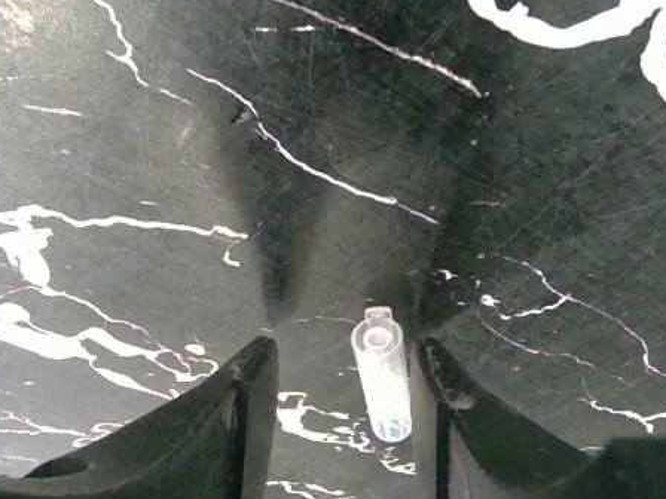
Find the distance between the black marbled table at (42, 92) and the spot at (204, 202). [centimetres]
3.3
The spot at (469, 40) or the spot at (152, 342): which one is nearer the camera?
spot at (469, 40)
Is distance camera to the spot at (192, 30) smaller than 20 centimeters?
Yes.
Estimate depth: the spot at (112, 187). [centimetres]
12.7
